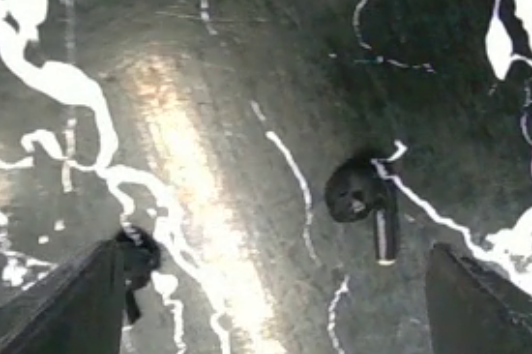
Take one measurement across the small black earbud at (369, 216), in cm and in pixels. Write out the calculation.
True size: about 3.2 cm
Endpoints: (345, 163), (390, 262)
Size in the image = sqrt((390 - 345)^2 + (262 - 163)^2) = 109 px
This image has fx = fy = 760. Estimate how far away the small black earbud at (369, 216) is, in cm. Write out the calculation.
Distance = focal length * true size / size in the image = 760 * 3.2 / 109 = 22.3 cm
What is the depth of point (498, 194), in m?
0.216
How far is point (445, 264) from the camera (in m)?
0.135
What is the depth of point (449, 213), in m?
0.221
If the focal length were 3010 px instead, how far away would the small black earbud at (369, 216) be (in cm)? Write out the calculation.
Distance = focal length * true size / size in the image = 3010 * 3.2 / 109 = 88.4 cm
